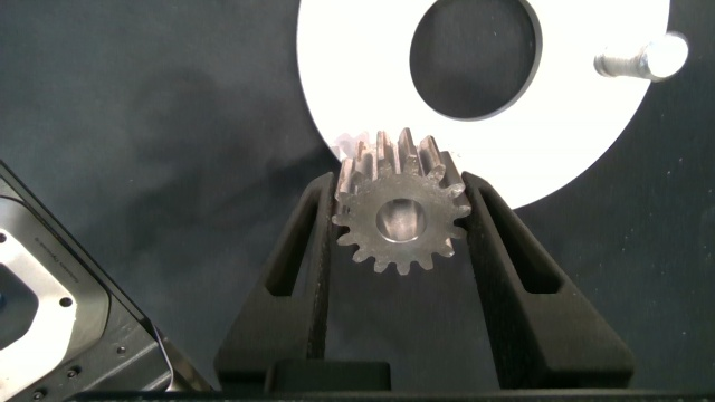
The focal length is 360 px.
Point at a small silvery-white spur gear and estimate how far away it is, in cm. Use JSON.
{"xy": [413, 232], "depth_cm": 11.3}
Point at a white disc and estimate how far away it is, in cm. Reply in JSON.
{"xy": [527, 146], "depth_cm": 14.9}
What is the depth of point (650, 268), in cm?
17.8
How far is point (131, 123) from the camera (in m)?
0.167
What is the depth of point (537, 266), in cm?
8.4
